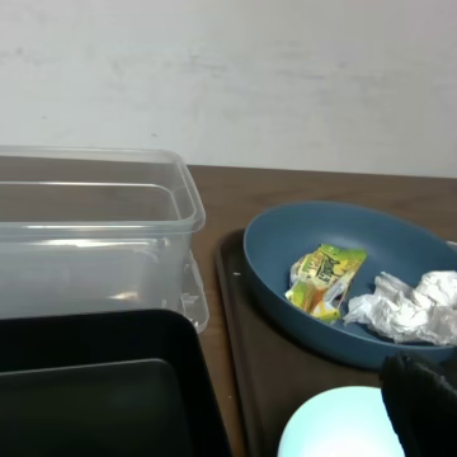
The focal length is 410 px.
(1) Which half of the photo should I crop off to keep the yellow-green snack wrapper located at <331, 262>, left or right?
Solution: left
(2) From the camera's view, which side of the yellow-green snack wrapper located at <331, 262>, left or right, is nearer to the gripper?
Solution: left
